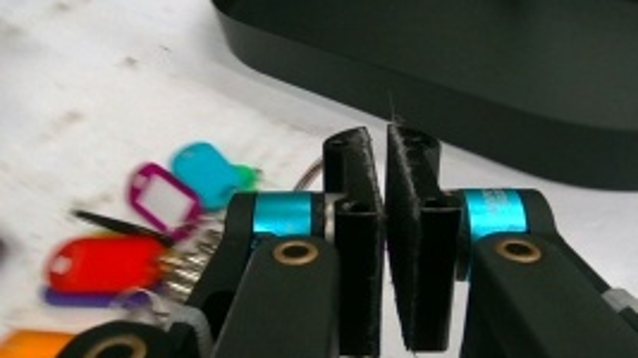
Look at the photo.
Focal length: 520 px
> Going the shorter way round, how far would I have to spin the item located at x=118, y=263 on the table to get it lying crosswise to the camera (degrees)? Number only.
4
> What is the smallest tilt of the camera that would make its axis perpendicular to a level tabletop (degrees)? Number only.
45
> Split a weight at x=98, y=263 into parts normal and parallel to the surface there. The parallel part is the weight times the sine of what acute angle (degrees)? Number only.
23
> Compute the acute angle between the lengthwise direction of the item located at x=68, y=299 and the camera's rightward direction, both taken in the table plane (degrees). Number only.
7
